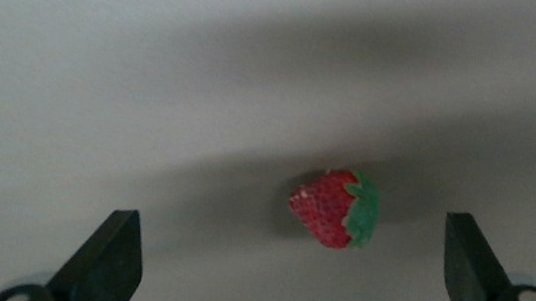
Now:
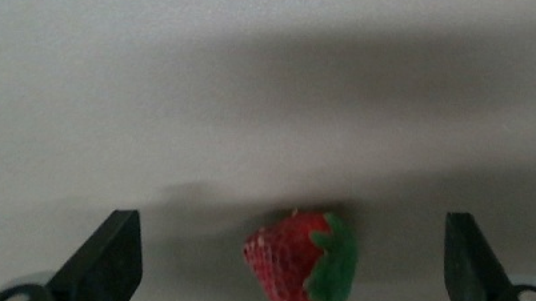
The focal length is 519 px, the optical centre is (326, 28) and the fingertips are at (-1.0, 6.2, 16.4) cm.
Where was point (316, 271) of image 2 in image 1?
[351, 212]
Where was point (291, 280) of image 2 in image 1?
[332, 220]
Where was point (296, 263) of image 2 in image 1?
[336, 207]
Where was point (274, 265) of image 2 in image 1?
[318, 211]
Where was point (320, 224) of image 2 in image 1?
[350, 178]
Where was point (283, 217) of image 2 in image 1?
[319, 174]
